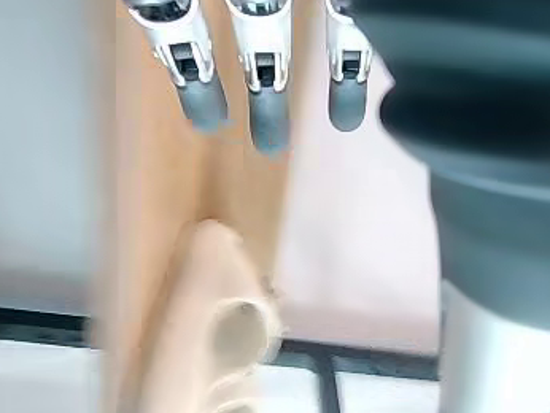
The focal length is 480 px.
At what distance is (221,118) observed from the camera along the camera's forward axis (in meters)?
0.16

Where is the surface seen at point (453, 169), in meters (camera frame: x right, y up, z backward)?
(0.021, 0.005, -0.056)

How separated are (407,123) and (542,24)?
0.02 metres

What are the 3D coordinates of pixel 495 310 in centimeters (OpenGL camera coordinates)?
(3.1, -1.5, -6.5)

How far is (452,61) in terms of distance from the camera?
0.05 metres

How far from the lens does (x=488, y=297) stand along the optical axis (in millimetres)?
65

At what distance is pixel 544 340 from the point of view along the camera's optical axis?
6.3cm

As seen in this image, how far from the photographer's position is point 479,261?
0.06m

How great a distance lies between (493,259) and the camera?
62 mm

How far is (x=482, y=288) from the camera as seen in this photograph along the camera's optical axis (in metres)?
0.07

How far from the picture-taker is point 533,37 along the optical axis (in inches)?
1.74

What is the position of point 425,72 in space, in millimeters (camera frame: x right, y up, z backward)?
(17, 16, -54)

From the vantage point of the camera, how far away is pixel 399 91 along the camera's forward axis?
6.0 cm
